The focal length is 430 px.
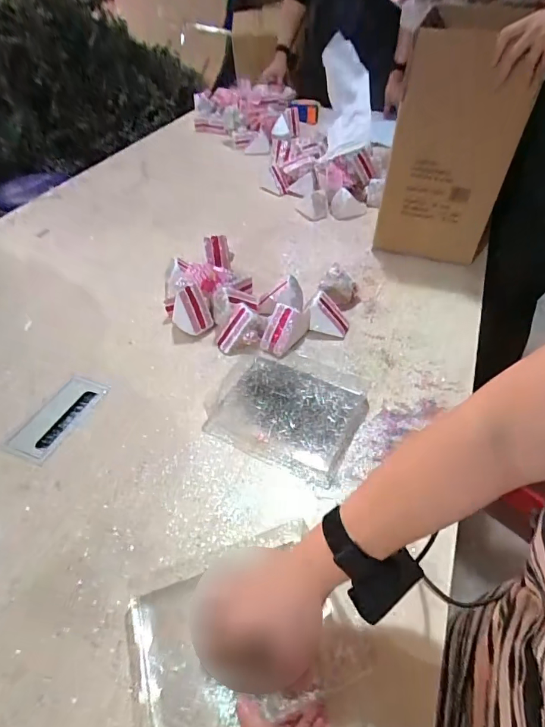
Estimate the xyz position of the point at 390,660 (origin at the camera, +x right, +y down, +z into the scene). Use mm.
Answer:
(121, 304, 441)

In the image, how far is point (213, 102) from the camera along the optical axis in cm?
152.1

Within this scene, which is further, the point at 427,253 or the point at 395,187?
the point at 427,253

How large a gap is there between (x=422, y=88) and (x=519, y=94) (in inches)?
6.77

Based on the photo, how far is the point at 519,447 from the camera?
1.036ft

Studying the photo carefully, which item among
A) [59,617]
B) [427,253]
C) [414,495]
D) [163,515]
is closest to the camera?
[414,495]

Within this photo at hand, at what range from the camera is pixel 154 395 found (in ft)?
2.274

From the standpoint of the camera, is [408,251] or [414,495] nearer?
[414,495]

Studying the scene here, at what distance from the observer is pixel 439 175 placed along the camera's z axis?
33.89 inches

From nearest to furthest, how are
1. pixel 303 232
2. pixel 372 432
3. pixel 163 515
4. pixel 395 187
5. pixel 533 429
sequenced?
pixel 533 429
pixel 163 515
pixel 372 432
pixel 395 187
pixel 303 232

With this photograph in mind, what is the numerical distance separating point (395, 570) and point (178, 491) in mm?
305

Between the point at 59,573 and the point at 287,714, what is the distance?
29.3 cm

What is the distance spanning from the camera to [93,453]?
619mm

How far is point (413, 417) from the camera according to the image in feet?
2.205

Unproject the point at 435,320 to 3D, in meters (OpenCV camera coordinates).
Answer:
(0.318, -0.083, 0.842)

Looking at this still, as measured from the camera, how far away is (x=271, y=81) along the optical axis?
1657 mm

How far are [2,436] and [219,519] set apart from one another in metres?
0.359

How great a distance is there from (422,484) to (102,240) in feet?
3.266

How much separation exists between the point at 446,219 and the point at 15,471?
91.1cm

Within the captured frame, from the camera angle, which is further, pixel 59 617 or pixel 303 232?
pixel 303 232

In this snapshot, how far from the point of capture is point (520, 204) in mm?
972

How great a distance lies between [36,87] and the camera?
2.238m

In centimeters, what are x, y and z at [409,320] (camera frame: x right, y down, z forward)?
(26.6, -8.4, 83.8)
